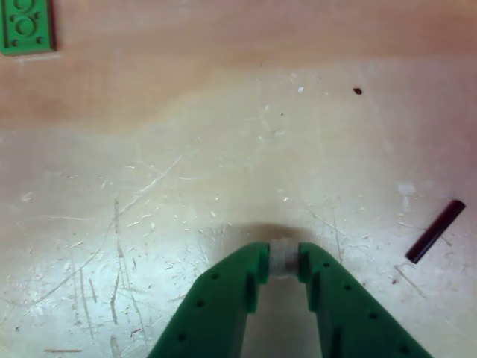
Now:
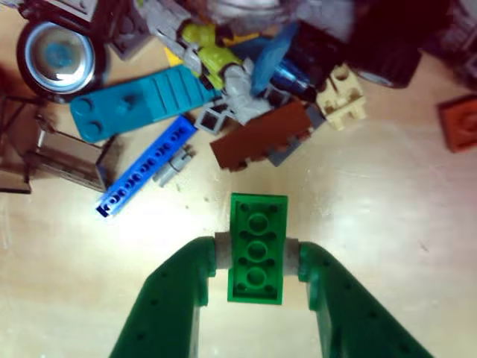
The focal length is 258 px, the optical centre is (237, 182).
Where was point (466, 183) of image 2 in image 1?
[359, 55]
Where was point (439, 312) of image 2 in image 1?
[372, 222]
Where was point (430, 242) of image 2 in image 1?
[334, 131]
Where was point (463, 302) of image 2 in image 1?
[401, 204]
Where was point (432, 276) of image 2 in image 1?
[349, 174]
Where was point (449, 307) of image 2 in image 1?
[384, 213]
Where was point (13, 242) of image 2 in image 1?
out of view
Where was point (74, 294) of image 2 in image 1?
out of view
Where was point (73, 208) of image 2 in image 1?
out of view
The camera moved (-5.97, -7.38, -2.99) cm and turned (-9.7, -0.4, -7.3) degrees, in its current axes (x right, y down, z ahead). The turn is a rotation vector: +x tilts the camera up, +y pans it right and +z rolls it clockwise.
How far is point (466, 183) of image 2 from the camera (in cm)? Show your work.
Match in image 1: (359, 55)
Lens distortion: small
With the camera's turn undone = (359, 55) rotated by (9.7, 0.4, 7.3) degrees = (393, 14)
Shift in y = 14 − 183 = -169 px
Pixels from centre = 14 − 182 = -168 px
Depth = (focal length × move down − pixels from centre × move ahead) / shift = (258 × (-7.38) − (-168) × (-2.99)) / (-169) = (-1904.04 − 502.32) / (-169) = -2406.36 / (-169) = 14.2 cm
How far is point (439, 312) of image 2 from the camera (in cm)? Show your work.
Match in image 1: (372, 222)
Lens distortion: small
With the camera's turn undone = (372, 222) rotated by (9.7, 0.4, 7.3) degrees = (369, 195)
Shift in y = 195 − 312 = -117 px
Pixels from centre = 195 − 182 = 13 px
Depth = (focal length × move down − pixels from centre × move ahead) / shift = (258 × (-7.38) − 13 × (-2.99)) / (-117) = (-1904.04 − (-38.87)) / (-117) = -1865.17 / (-117) = 15.9 cm
